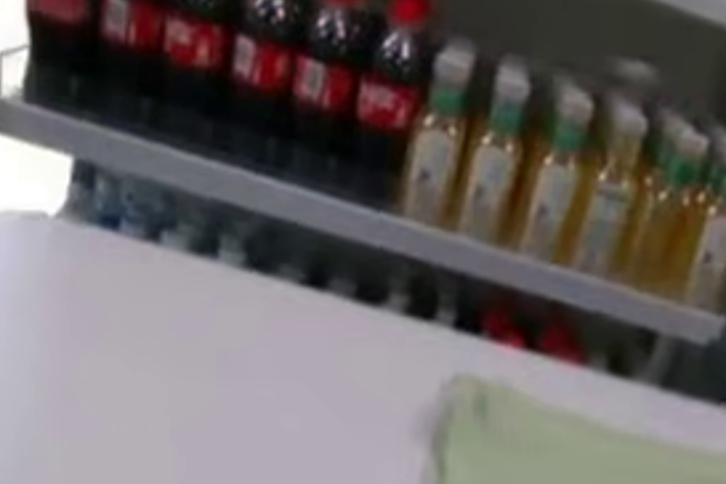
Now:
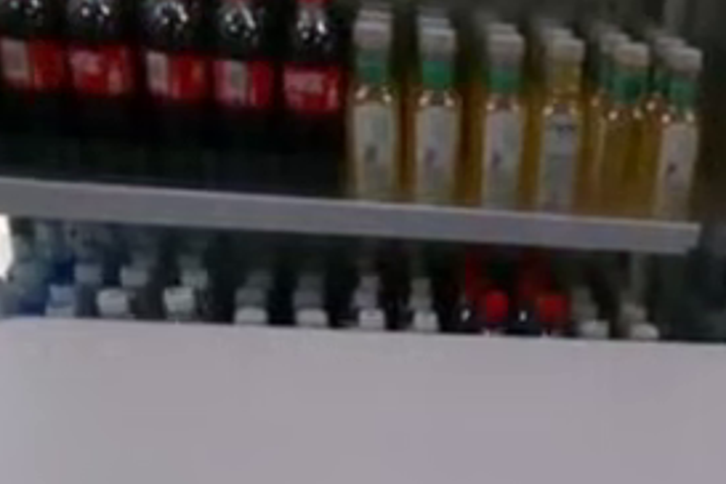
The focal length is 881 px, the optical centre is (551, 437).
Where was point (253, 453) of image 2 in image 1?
[217, 376]
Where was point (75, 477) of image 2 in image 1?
[36, 351]
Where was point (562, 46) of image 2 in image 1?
[628, 120]
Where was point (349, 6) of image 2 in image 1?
[438, 42]
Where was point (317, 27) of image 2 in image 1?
[402, 51]
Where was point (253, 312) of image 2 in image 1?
hidden
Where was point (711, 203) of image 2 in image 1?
out of view
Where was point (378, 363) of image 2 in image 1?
[367, 336]
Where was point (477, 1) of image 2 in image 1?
[560, 68]
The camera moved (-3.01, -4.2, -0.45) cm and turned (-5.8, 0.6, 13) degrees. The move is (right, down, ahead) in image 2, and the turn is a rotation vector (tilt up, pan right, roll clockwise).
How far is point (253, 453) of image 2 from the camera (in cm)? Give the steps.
Match in image 1: (217, 376)
Lens distortion: small
With the camera's turn undone = (217, 376) rotated by (5.8, -0.6, -13) degrees = (188, 365)
Parallax in y = 365 - 453 = -88 px
Pixels from centre = 365 - 437 = -72 px
Depth = (focal length · move down - pixels from centre · move ahead) / parallax = (881 · (-4.2) - (-72) · (-0.45)) / (-88) = (-3700.2 - 32.4) / (-88) = -3732.6 / (-88) = 42.4 cm
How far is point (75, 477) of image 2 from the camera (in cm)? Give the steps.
Match in image 1: (36, 351)
Lens distortion: small
With the camera's turn undone = (36, 351) rotated by (5.8, -0.6, -13) degrees = (3, 382)
Parallax in y = 382 - 477 = -95 px
Pixels from centre = 382 - 437 = -55 px
Depth = (focal length · move down - pixels from centre · move ahead) / parallax = (881 · (-4.2) - (-55) · (-0.45)) / (-95) = (-3700.2 - 24.75) / (-95) = -3724.95 / (-95) = 39.2 cm
